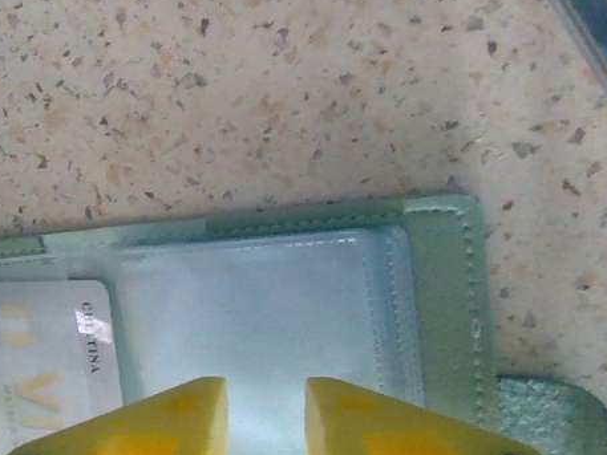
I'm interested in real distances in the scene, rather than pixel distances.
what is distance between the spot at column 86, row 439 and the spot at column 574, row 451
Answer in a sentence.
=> The vector from the spot at column 86, row 439 to the spot at column 574, row 451 has a length of 4.1 inches.
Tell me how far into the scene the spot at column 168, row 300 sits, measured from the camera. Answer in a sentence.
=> Seen from the camera, the spot at column 168, row 300 lies at a depth of 5.0 inches.
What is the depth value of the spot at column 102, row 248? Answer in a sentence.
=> From the viewpoint of this photo, the spot at column 102, row 248 is 5.0 inches away.
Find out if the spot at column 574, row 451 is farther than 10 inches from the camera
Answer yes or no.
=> No.
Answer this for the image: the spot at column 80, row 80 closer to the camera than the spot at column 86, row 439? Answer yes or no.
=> No.
